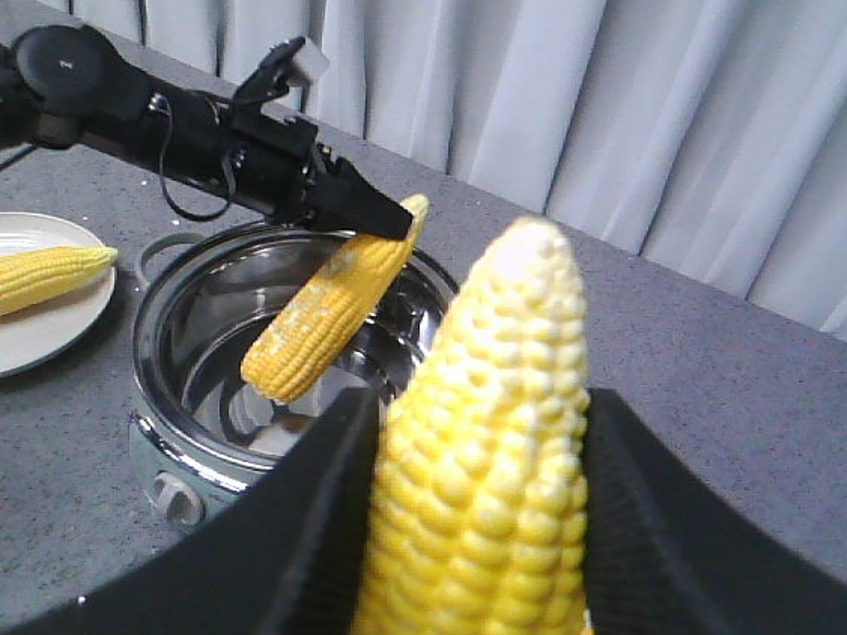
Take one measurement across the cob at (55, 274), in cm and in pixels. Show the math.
Real span ≈ 4.2 cm
Endpoints: (49, 248), (61, 294)
Span in pixels = √((61 - 49)² + (294 - 248)²) = 48 px
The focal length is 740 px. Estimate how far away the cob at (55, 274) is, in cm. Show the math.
Depth = focal length · real span / span in pixels = 740 · 4.2 / 48 = 64.8 cm
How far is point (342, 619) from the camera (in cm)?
9.3
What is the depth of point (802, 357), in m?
0.790
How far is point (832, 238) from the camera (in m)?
0.772
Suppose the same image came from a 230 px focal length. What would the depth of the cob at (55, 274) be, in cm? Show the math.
Depth = focal length · real span / span in pixels = 230 · 4.2 / 48 = 20.1 cm
